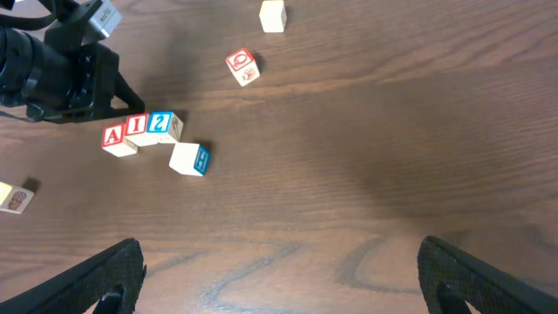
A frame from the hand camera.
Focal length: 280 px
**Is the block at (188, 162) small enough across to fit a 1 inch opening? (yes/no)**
No

